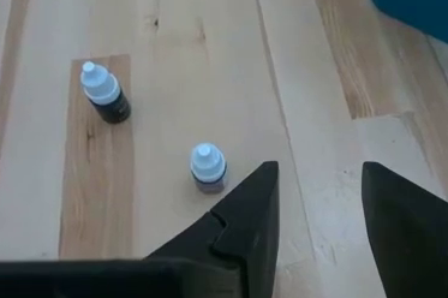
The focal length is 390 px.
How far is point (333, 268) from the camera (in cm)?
21.2
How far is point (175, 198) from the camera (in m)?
0.223
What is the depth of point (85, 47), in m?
0.266
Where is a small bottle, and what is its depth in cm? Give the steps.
Position in the image: (105, 94)
Opposite edges: (89, 99), (119, 84)
Span in the image = sqrt((119 - 89)^2 + (99 - 84)^2) = 34 px
True span: about 1.8 cm
Depth = focal length * true span / span in the image = 390 * 1.8 / 34 = 20.6 cm
